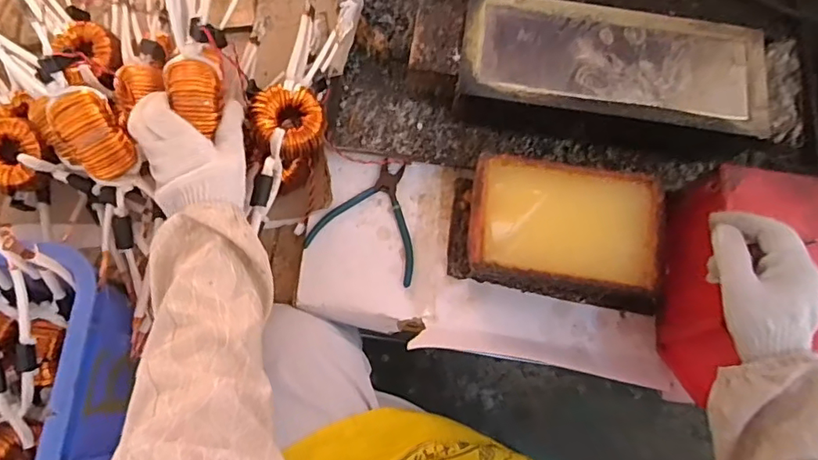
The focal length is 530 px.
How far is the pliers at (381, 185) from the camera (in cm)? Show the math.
Edge pixels: (405, 163), (405, 288)
Actual size across the view ≈ 14.5 cm
Apparent size = 288 - 163 = 125 px
Depth = focal length · actual size / apparent size = 530 · 14.5 / 125 = 61.5 cm
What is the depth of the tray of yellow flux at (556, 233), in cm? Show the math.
Edge pixels: (451, 216), (662, 247)
Actual size across the view ≈ 23.6 cm
Apparent size = √((662 - 451)² + (247 - 216)²) = 213 px
Depth = focal length · actual size / apparent size = 530 · 23.6 / 213 = 58.7 cm
